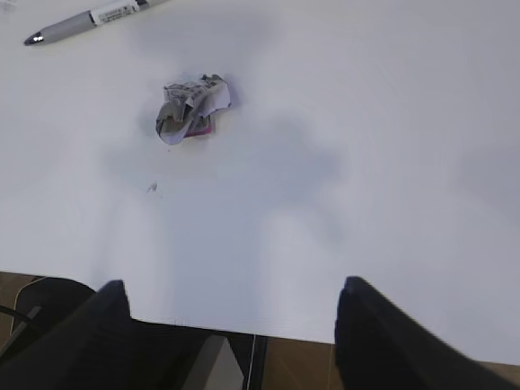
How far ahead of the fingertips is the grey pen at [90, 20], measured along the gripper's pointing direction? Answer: 248 millimetres in the pointing direction.
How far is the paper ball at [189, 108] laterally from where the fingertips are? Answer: My estimate is 23 millimetres left.
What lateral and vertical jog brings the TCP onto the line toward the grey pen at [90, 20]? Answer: Adjust 96 millimetres left and 58 millimetres up.
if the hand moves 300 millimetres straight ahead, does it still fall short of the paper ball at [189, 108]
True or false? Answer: False.
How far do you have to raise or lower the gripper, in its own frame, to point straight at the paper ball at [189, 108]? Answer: 7 millimetres up.
